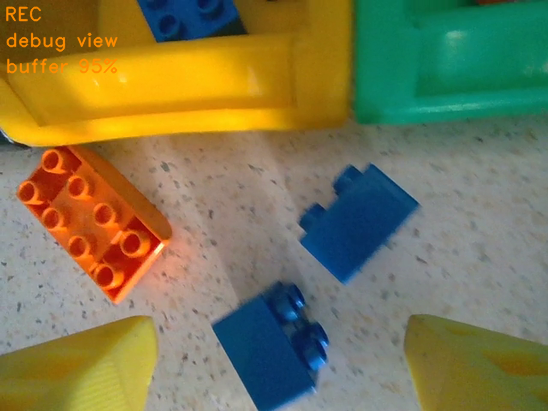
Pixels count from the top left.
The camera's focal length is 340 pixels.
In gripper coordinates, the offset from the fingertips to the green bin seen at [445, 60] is 4 cm right, 7 cm up and 2 cm forward.
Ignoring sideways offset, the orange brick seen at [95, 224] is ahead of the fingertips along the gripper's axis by 4 cm.
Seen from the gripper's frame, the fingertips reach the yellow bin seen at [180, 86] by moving 3 cm left, 6 cm up and 4 cm forward.
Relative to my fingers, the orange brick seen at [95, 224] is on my left.
